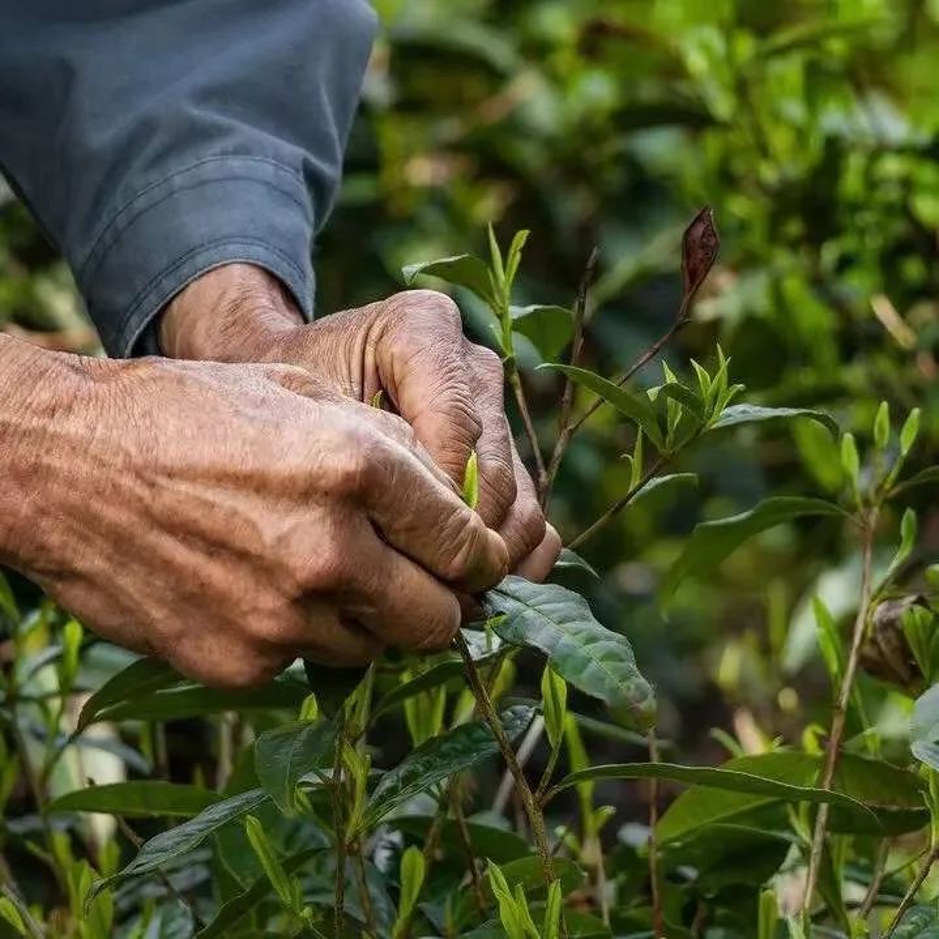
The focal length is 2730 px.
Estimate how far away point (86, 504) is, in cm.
93.9
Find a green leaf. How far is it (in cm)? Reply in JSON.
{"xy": [711, 781], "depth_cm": 90.5}
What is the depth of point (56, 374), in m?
0.96
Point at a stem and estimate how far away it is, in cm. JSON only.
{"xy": [841, 711], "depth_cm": 99.9}
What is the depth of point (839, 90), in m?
1.59
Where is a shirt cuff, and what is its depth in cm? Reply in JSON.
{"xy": [197, 242], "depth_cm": 123.0}
